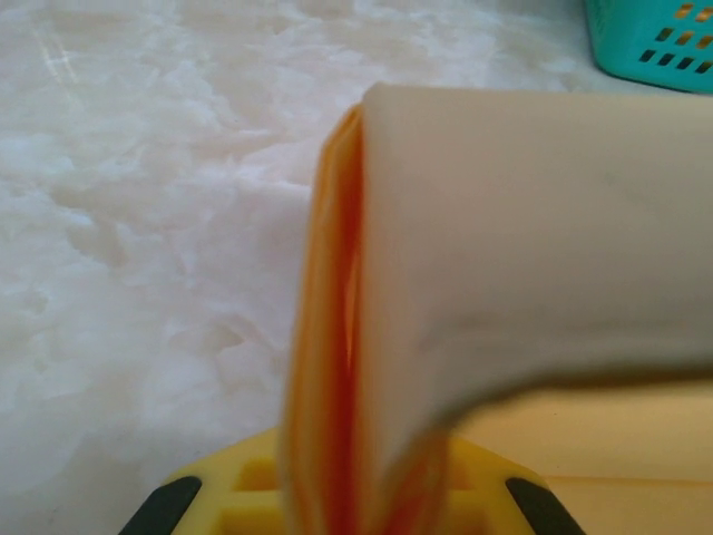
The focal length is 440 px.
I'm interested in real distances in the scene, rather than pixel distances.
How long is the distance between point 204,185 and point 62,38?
0.144 metres

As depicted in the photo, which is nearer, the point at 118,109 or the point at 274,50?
the point at 118,109

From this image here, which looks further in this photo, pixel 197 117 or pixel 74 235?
pixel 197 117

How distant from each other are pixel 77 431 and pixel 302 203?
0.373ft

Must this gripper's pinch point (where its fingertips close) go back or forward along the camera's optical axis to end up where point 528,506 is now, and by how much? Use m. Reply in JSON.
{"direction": "back", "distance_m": 0.037}

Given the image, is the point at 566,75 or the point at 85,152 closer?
the point at 85,152

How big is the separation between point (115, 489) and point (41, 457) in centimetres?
2.4

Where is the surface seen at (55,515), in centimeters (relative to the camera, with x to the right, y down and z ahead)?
(-7.9, 6.5, 11.6)

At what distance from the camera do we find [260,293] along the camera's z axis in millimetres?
160

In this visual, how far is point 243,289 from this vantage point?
0.527ft

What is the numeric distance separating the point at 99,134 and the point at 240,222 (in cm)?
8.6

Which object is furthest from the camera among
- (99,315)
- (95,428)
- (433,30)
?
(433,30)

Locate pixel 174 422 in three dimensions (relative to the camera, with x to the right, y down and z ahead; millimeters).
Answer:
(-53, 46, 132)

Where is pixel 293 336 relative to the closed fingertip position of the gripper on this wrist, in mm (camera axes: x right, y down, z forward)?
(-20, -12, 55)

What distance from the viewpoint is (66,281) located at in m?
0.156

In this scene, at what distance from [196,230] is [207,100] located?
0.278 feet

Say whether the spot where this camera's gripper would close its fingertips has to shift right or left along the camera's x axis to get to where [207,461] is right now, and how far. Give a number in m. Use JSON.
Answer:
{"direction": "left", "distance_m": 0.023}

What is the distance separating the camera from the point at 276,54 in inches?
9.84

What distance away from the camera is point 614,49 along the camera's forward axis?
9.94 inches

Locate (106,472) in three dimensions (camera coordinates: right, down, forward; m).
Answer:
(-0.069, 0.057, 0.123)

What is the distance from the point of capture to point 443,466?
7.1cm

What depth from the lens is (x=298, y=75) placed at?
24.0cm

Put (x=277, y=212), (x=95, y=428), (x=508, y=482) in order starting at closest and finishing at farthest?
1. (x=508, y=482)
2. (x=95, y=428)
3. (x=277, y=212)

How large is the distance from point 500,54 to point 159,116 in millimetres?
205

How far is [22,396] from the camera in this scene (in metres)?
0.132

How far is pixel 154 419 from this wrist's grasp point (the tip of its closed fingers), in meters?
0.072

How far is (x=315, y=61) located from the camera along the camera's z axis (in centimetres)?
24.9
